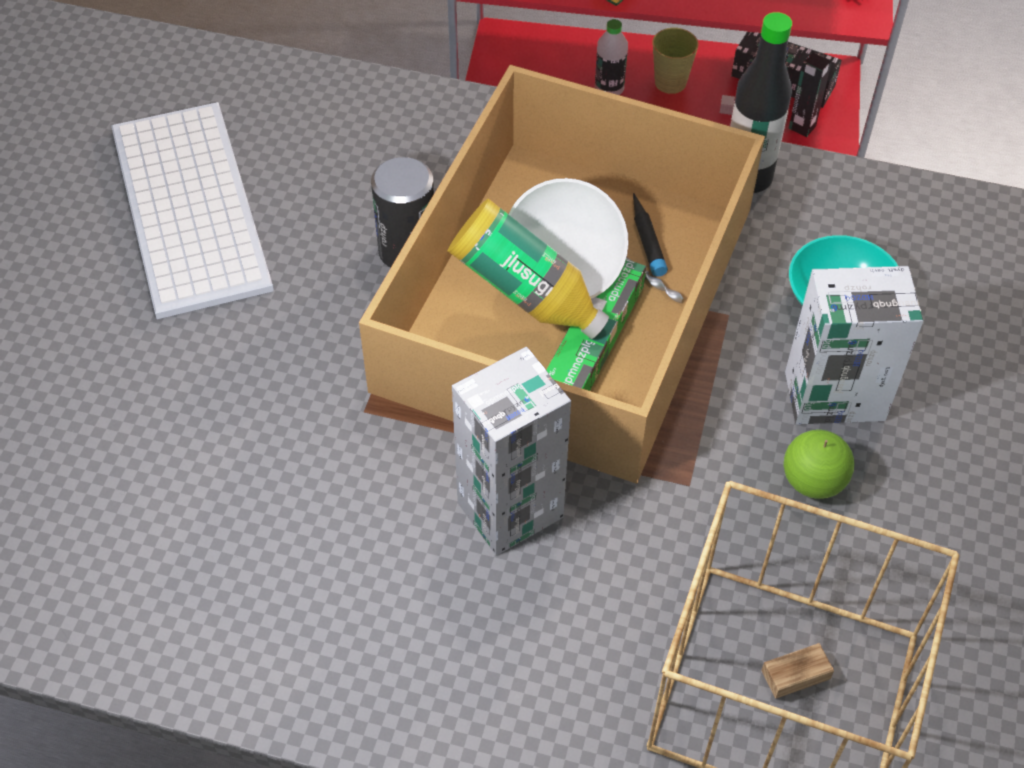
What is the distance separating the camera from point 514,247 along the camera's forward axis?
58.21 inches

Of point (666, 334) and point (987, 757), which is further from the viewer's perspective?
point (666, 334)

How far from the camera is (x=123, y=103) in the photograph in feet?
5.900

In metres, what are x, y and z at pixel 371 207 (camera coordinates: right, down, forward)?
(-0.163, -0.204, 1.701)

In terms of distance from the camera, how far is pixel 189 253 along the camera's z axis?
1.637 m

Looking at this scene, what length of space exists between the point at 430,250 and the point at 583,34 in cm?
164.4

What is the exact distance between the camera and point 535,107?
1693 mm

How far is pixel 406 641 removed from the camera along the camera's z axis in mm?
1383

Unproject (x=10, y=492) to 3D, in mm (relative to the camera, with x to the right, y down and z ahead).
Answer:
(-504, 109, 1476)

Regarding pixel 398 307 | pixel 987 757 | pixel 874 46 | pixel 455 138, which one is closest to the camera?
pixel 987 757

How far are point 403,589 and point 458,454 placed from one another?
0.145m

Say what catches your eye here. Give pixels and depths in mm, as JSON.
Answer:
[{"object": "bottle", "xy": [766, 95], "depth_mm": 1598}, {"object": "bowl", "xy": [577, 228], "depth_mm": 1597}]

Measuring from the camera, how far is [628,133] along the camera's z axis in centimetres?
166.9

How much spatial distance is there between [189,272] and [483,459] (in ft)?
1.595

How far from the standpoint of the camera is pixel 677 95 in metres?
2.984

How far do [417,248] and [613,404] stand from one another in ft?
0.936

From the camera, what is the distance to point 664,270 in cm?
163.1

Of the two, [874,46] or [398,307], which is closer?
[398,307]
